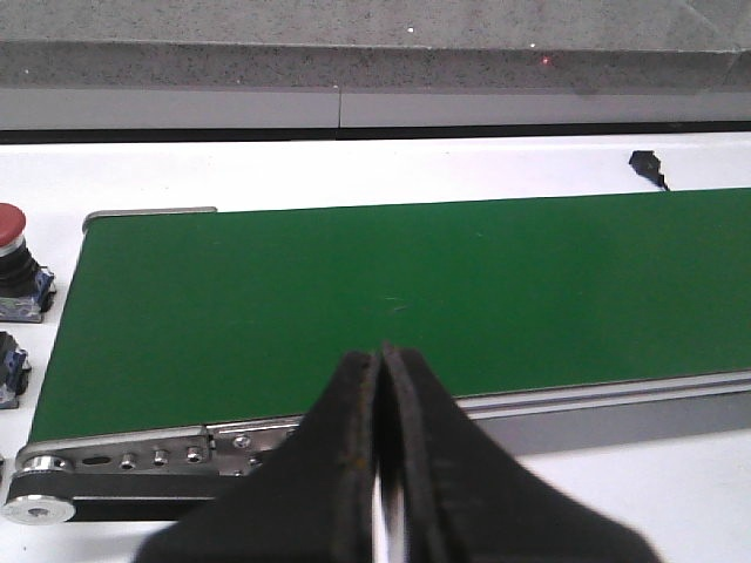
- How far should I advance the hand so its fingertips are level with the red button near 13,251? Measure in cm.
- 23.3 centimetres
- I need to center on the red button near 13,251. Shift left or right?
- Left
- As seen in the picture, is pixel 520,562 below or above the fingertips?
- Below
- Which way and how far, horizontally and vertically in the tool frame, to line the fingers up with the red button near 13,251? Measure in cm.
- Left: 21.3 centimetres and down: 4.7 centimetres
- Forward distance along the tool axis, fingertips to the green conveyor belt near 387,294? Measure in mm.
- 209 millimetres
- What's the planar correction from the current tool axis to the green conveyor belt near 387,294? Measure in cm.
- Right: 1.0 centimetres and down: 6.6 centimetres
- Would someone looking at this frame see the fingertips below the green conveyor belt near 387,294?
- Yes
